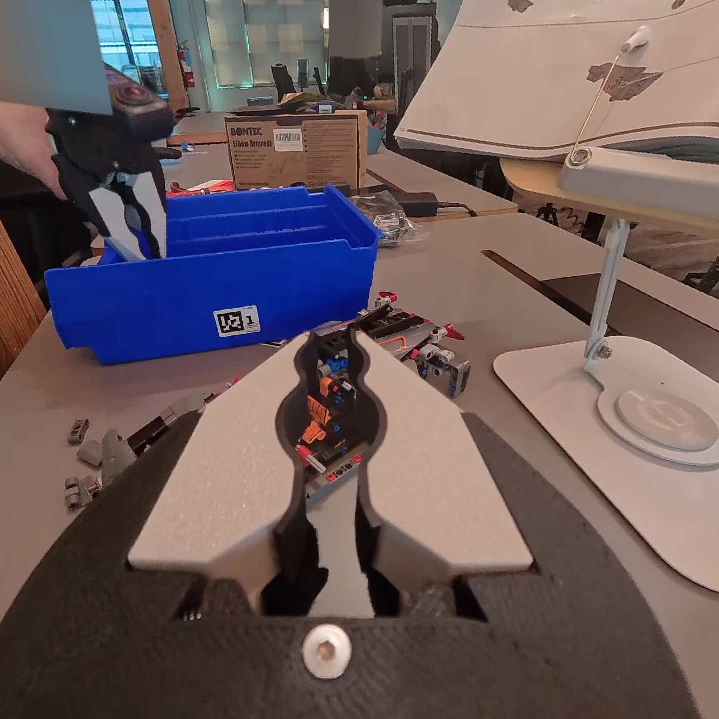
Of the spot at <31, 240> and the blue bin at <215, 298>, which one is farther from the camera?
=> The spot at <31, 240>.
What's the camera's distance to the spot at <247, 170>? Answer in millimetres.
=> 888 mm.
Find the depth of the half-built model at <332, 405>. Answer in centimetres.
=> 29 cm.
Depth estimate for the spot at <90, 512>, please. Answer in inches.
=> 3 in.
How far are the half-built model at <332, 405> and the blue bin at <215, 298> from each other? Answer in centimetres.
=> 16 cm.
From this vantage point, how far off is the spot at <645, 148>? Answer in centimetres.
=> 24 cm.
